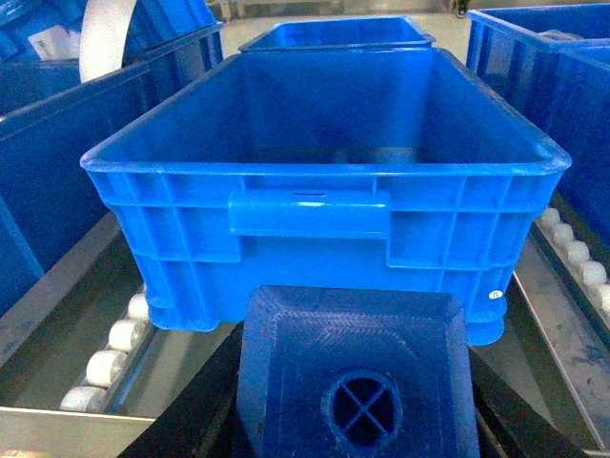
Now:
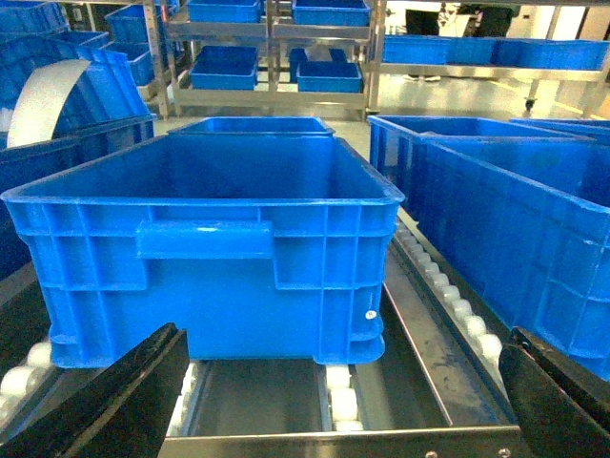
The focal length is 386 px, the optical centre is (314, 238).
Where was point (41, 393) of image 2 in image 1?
[144, 348]
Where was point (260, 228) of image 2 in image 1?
[376, 203]
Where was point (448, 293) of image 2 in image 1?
[573, 251]
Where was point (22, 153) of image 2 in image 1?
[95, 88]
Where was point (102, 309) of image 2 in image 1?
[195, 280]
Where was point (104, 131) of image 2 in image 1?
[172, 50]
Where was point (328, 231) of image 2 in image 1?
[460, 204]
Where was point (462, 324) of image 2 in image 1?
[595, 296]
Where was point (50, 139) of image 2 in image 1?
[120, 68]
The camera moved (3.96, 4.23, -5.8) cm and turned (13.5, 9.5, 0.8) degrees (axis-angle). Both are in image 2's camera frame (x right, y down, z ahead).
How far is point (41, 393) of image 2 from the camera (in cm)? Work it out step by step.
Same point in image 1: (144, 348)
Lens distortion: small
Without the rotation = (144, 348) rotated by (-13.5, -9.5, -0.8) degrees = (38, 477)
Shift in y = 477 - 393 = 84 px
Pixels from centre = 477 - 238 = 239 px
Depth = (focal length × move down - pixels from centre × move ahead) / shift = (386 × 4.23 - 239 × (-5.8)) / 84 = (1632.78 - (-1386.2)) / 84 = 3018.98 / 84 = 35.9 cm
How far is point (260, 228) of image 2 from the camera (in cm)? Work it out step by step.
Same point in image 1: (376, 203)
Lens distortion: small
Without the rotation = (376, 203) rotated by (-13.5, -9.5, -0.8) degrees = (312, 294)
Shift in y = 294 - 228 = 66 px
Pixels from centre = 294 - 238 = 56 px
Depth = (focal length × move down - pixels from centre × move ahead) / shift = (386 × 4.23 - 56 × (-5.8)) / 66 = (1632.78 - (-324.8)) / 66 = 1957.58 / 66 = 29.7 cm
